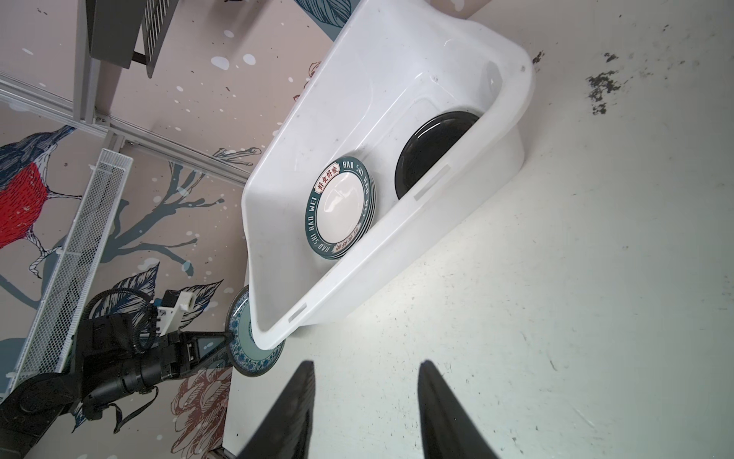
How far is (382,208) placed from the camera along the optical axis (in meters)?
0.445

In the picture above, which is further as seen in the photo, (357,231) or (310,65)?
(310,65)

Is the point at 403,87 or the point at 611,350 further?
the point at 403,87

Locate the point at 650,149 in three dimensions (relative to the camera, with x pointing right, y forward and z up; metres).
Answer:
(0.265, 0.240, 0.066)

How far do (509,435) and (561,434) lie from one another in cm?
4.7

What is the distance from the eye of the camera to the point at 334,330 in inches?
18.18

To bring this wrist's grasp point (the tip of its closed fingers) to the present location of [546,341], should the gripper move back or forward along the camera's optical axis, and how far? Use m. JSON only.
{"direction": "forward", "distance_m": 0.164}

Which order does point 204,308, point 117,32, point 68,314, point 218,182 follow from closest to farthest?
point 117,32
point 68,314
point 204,308
point 218,182

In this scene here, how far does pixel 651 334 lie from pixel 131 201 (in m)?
0.959

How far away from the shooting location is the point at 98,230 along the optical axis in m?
0.569

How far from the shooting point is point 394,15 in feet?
1.196

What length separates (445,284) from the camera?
1.126 feet

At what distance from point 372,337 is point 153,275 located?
24.21 inches

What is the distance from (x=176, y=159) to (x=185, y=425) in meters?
0.659

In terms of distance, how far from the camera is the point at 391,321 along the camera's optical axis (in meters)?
0.386

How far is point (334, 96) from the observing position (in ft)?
1.450

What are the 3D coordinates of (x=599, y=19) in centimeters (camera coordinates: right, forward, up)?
(26.5, 29.2, 21.9)

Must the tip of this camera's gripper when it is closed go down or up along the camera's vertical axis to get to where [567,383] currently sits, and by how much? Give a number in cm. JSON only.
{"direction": "down", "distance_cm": 8.9}

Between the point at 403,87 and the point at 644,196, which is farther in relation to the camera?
the point at 403,87

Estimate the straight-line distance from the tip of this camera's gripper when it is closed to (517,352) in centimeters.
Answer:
25.2

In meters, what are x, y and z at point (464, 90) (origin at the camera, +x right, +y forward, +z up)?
(0.139, 0.365, 0.178)

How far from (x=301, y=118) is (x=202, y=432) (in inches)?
30.49

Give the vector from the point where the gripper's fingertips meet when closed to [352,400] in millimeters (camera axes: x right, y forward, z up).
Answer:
(-20, 307, -205)

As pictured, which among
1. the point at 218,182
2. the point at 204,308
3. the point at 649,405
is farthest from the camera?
the point at 218,182

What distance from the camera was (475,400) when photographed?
0.289 metres

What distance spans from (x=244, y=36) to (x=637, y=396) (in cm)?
69.4

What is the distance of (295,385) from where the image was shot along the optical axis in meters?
0.080
